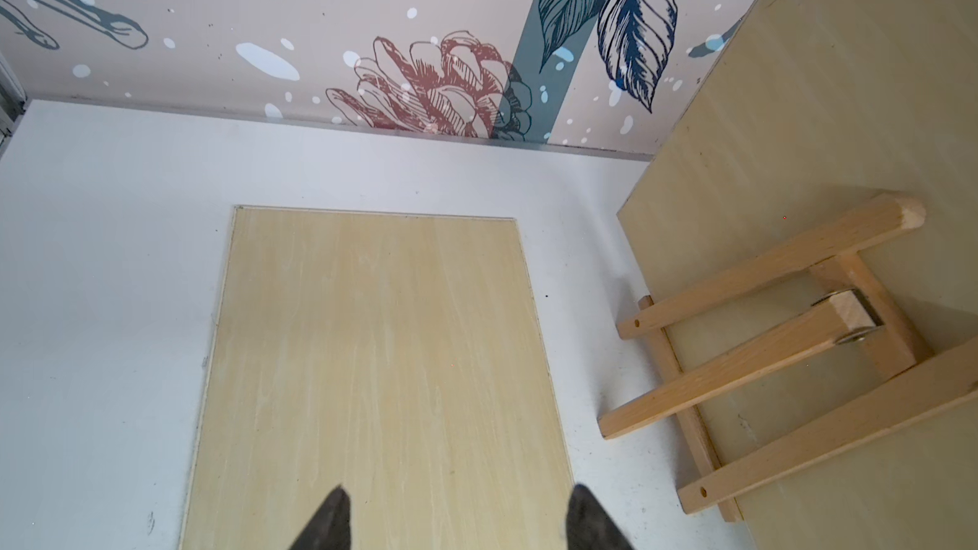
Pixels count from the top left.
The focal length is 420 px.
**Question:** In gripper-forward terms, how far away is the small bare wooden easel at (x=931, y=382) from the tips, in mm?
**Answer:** 87 mm

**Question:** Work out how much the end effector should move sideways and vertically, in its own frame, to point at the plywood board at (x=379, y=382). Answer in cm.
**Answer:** 6.5 cm left and 15.2 cm down

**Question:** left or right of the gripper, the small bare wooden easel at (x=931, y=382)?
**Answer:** right

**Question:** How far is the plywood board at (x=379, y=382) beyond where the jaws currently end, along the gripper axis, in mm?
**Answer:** 211 mm

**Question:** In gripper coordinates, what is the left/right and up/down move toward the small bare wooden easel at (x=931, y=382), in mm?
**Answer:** 220 mm right and 43 mm down

